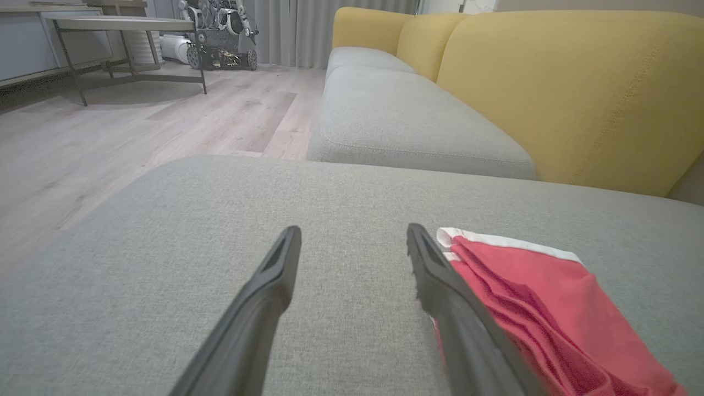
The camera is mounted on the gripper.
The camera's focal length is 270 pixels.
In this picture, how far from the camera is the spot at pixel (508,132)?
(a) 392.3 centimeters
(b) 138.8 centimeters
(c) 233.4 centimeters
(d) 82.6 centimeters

d

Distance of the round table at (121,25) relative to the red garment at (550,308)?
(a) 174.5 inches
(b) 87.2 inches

b

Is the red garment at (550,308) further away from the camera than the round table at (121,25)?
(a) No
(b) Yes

a

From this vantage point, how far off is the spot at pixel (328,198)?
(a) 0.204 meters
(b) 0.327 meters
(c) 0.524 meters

b

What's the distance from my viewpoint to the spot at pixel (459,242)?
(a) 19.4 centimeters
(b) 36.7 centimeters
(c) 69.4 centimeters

a

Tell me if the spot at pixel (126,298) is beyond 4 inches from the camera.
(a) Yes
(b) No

a

